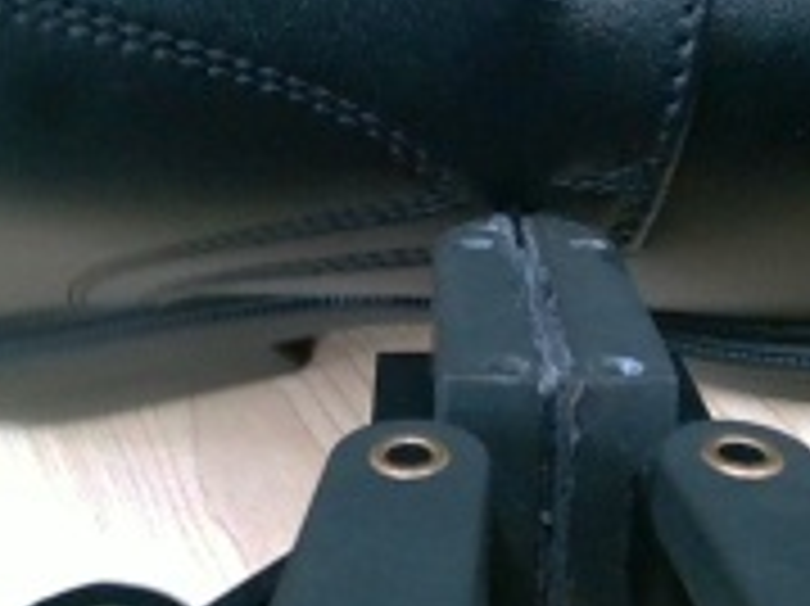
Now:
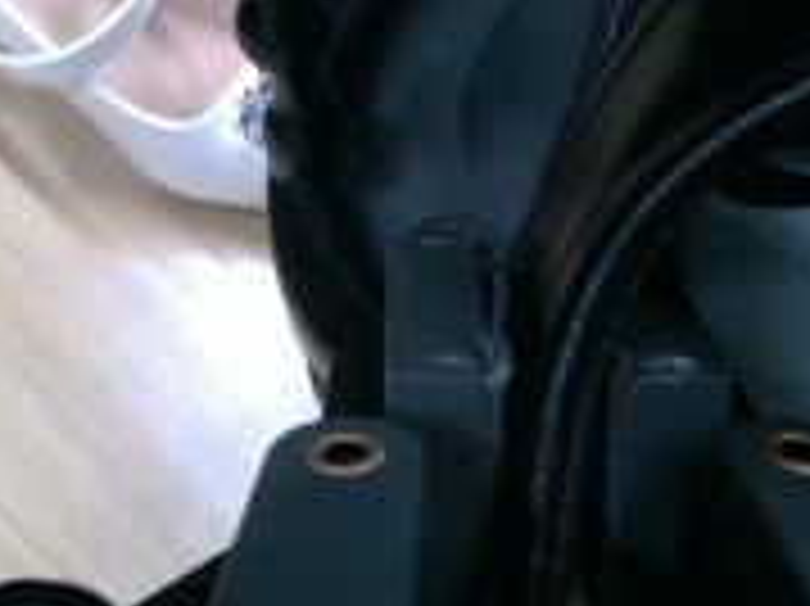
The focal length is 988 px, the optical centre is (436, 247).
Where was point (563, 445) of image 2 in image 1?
moved
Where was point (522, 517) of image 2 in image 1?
moved
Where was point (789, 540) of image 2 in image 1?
on the gripper
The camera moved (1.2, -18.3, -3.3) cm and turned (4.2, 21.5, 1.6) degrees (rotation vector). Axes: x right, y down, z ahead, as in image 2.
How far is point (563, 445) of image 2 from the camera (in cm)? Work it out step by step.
In image 1: it moved, so can't triangulate
Depth by eye ≈ 8.1 cm
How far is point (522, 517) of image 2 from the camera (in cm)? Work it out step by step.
In image 1: it moved, so can't triangulate
Depth by eye ≈ 8.1 cm
